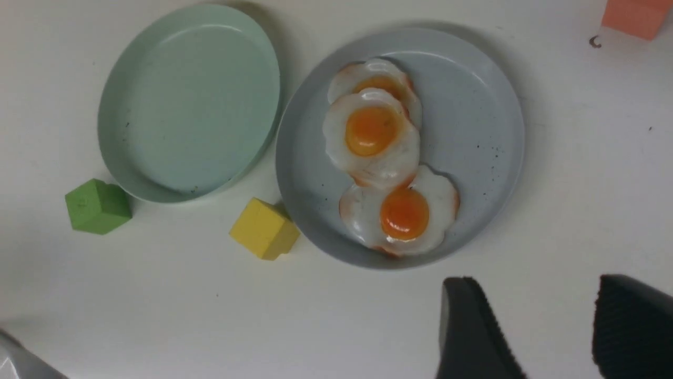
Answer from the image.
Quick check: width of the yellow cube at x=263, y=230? Looks like 0.046 m.
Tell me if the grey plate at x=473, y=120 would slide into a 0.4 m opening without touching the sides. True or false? True
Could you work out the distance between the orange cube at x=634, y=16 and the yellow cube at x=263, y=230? It comes to 0.291 m.
